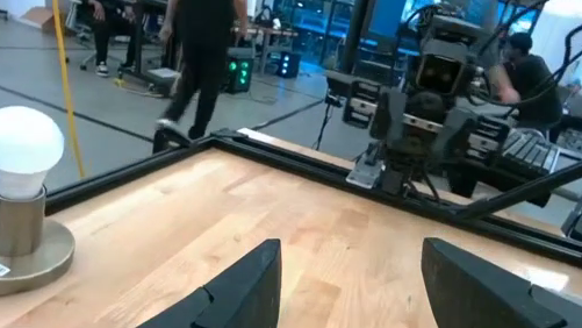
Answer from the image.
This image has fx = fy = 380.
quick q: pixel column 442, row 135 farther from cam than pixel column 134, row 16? no
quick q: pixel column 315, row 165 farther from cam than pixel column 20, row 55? no
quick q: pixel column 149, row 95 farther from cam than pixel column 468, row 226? yes
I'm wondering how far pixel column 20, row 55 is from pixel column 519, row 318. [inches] Straight line: 226.9 inches.
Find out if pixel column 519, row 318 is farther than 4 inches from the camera no
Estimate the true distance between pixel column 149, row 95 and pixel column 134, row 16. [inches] Just about 38.3 inches.
